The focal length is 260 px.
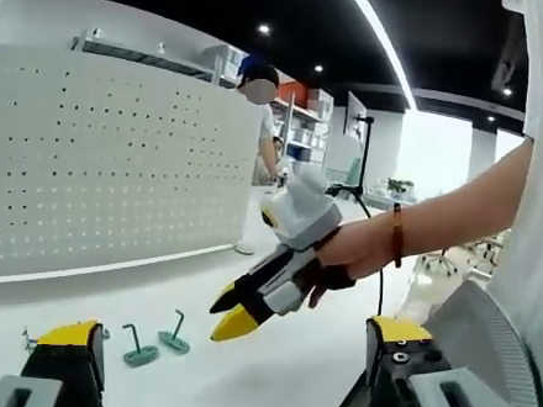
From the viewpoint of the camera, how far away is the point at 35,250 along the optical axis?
0.929ft

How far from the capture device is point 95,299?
0.310m

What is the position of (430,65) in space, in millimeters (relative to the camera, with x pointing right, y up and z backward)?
(2751, 2226, -3323)

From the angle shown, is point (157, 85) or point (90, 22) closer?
point (157, 85)

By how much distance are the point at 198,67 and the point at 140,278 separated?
8.842 feet

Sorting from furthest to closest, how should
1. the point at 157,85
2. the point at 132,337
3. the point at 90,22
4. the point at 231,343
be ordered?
1. the point at 90,22
2. the point at 157,85
3. the point at 231,343
4. the point at 132,337

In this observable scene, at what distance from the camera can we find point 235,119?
0.558 metres

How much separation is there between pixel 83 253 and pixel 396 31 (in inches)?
156.45

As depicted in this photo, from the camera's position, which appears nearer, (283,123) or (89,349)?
(89,349)

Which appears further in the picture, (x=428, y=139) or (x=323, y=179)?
(x=428, y=139)

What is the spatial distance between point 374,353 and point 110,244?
450mm

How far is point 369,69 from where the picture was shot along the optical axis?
4.266 m

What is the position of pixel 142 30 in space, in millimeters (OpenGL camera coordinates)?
(-1437, 2078, -2308)

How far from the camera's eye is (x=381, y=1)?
7.103 ft

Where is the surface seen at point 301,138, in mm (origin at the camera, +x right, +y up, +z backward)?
(544, 1118, -4441)

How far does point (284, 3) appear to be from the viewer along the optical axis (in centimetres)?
263.0

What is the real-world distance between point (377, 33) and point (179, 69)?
2.333 m

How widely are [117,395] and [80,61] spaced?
1.473 feet

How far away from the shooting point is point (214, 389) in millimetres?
227

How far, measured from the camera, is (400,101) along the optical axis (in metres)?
5.178

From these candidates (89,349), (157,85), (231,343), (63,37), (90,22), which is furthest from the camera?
(90,22)

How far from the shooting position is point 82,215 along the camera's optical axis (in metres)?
0.344

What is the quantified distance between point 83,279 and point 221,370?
0.283 meters
